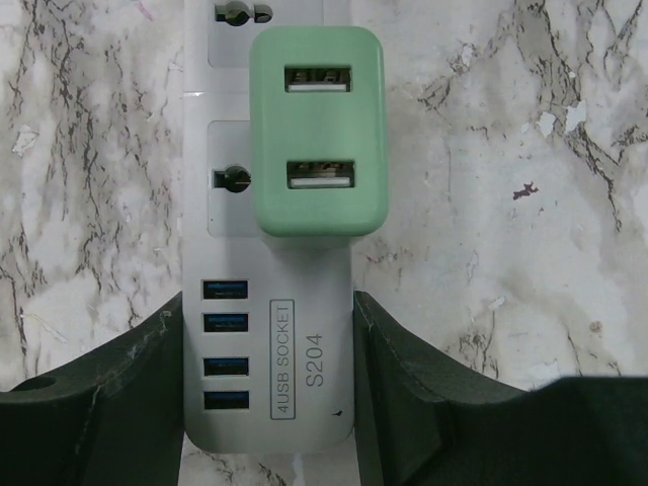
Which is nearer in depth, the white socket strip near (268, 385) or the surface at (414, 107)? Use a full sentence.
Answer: Out of the white socket strip near (268, 385) and the surface at (414, 107), closest to the camera is the white socket strip near (268, 385).
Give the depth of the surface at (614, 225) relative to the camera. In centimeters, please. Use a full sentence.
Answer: The surface at (614, 225) sits 16.1 cm from the camera.
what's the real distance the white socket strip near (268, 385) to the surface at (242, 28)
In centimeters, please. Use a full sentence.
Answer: The Euclidean distance from the white socket strip near (268, 385) to the surface at (242, 28) measures 10.3 cm.
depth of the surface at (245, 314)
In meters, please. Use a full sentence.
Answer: The surface at (245, 314) appears at a camera distance of 0.123 m.
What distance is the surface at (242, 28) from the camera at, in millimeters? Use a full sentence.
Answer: Looking through the camera, the surface at (242, 28) is about 126 mm away.
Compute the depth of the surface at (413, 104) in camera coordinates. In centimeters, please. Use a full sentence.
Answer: Measured from the camera, the surface at (413, 104) is 16.1 cm away.
